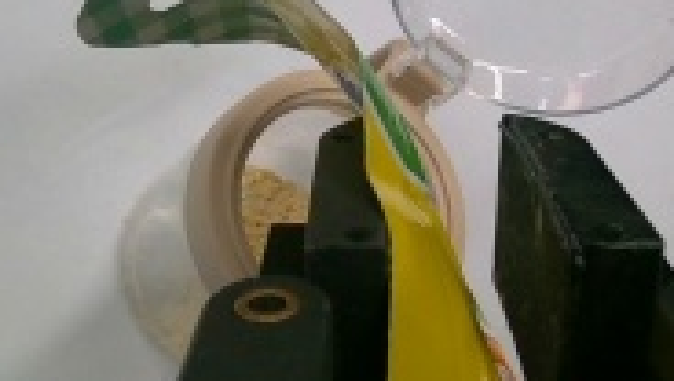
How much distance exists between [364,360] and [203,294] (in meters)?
0.210

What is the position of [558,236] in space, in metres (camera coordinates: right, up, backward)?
(0.023, -0.005, -0.082)

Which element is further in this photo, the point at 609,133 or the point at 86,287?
the point at 609,133

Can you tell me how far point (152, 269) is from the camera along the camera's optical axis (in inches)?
11.05

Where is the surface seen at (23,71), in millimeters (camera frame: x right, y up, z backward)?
(-108, 41, -277)

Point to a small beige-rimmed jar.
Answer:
(243,188)

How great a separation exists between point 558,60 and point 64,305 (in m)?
0.174

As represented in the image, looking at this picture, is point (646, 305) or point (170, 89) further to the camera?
point (170, 89)

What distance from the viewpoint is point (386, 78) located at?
0.236 metres

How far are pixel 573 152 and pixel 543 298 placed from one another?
0.021 m

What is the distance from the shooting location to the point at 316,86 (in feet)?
0.724

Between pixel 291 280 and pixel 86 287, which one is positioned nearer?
pixel 291 280

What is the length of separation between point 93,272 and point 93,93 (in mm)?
64

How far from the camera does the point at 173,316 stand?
11.01 inches

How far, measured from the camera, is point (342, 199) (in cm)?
9.2

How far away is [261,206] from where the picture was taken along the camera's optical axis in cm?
30.5

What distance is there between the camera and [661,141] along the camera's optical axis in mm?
425

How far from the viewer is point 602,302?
7.9 cm
